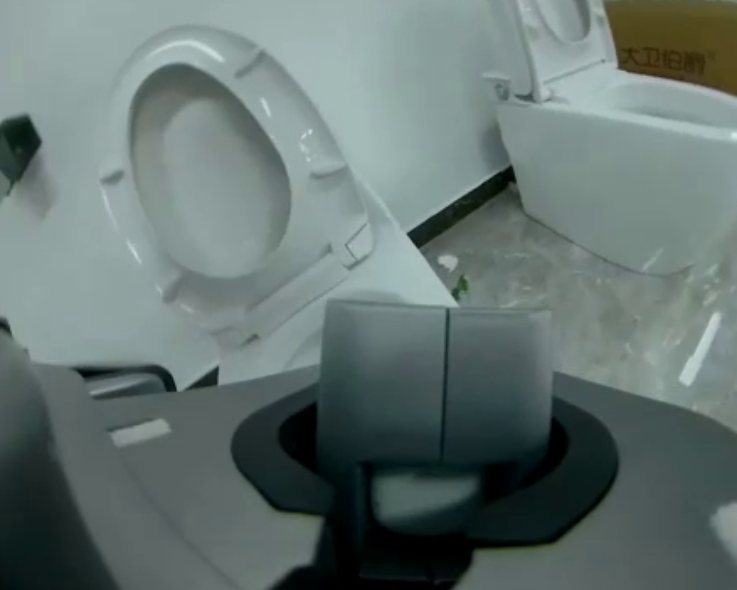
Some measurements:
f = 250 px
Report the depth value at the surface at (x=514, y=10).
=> 24.6 centimetres.
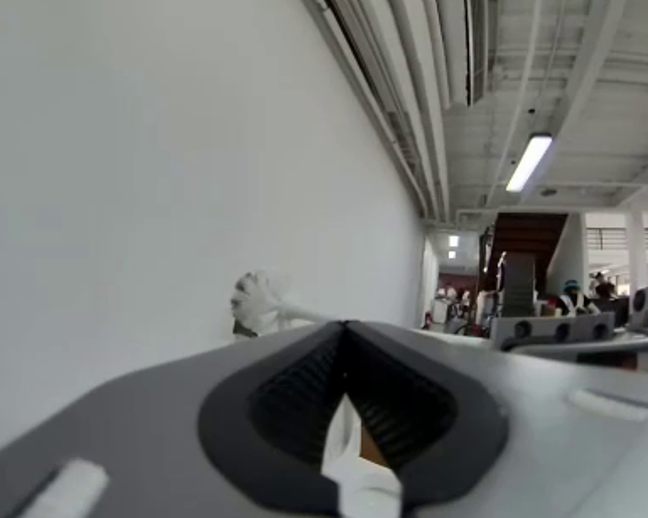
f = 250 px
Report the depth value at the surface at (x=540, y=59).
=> 104.9 centimetres.
